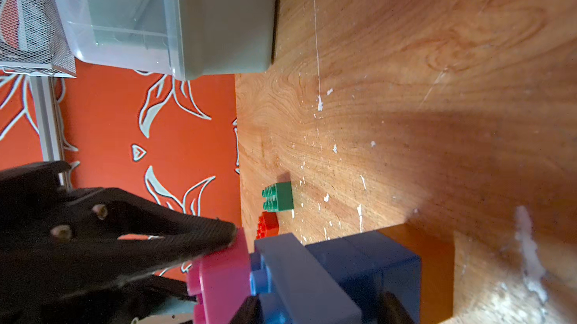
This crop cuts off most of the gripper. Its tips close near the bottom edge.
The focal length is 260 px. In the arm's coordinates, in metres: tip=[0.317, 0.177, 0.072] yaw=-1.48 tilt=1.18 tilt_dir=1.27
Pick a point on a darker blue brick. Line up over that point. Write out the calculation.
Darker blue brick: at (366, 275)
Going straight down, the gripper lands at: (415, 281)
Gap right in the picture ≈ 0.005 m, after correcting for the viewing angle (in raw pixels, the point is left of the landing spot)
Gap up in the picture ≈ 0.011 m
Picture right, in the arm's axes = (cos(yaw), sin(yaw)) = (cos(-1.48), sin(-1.48)) = (0.091, -0.996)
Picture up, in the arm's axes = (-sin(yaw), cos(yaw)) = (0.996, 0.091)
Move = gap right × picture right + gap up × picture up = 0.005 × (0.091, -0.996) + 0.011 × (0.996, 0.091) = (0.011, -0.004) m
Target = tip + move = (0.317, 0.177) + (0.011, -0.004) = (0.328, 0.173) m
Length of the move = √(0.011² + (-0.004)²) = 0.012 m
Lined up to begin with (within 0.02 m)? 0.012 < 0.02, so yes
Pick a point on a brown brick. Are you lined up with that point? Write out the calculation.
Brown brick: at (432, 275)
Going straight down, the gripper lands at: (415, 281)
Gap right in the picture ≈ 0.005 m
Gap up in the picture ≈ 0.004 m
Picture right, in the arm's axes = (cos(yaw), sin(yaw)) = (cos(-1.48), sin(-1.48)) = (0.091, -0.996)
Picture up, in the arm's axes = (-sin(yaw), cos(yaw)) = (0.996, 0.091)
Move = gap right × picture right + gap up × picture up = 0.005 × (0.091, -0.996) + 0.004 × (0.996, 0.091) = (0.004, -0.005) m
Target = tip + move = (0.317, 0.177) + (0.004, -0.005) = (0.321, 0.172) m
Length of the move = √(0.004² + (-0.005)²) = 0.006 m
Lined up (within 0.02 m)? 0.006 < 0.02, so yes
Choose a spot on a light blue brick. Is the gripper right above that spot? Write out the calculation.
Light blue brick: at (310, 307)
Going straight down, the gripper lands at: (415, 281)
Gap right in the picture ≈ 0.015 m, after correcting for the viewing angle (in raw pixels, the point is left of the landing spot)
Gap up in the picture ≈ 0.012 m, after correcting for the viewing angle (in raw pixels, the point is below the landing spot)
Picture right, in the arm's axes = (cos(yaw), sin(yaw)) = (cos(-1.48), sin(-1.48)) = (0.091, -0.996)
Picture up, in the arm's axes = (-sin(yaw), cos(yaw)) = (0.996, 0.091)
Move = gap right × picture right + gap up × picture up = 0.015 × (0.091, -0.996) + 0.012 × (0.996, 0.091) = (0.013, -0.014) m
Target = tip + move = (0.317, 0.177) + (0.013, -0.014) = (0.330, 0.163) m
Length of the move = √(0.013² + (-0.014)²) = 0.019 m
Lined up (within 0.02 m)? 0.019 < 0.02, so yes
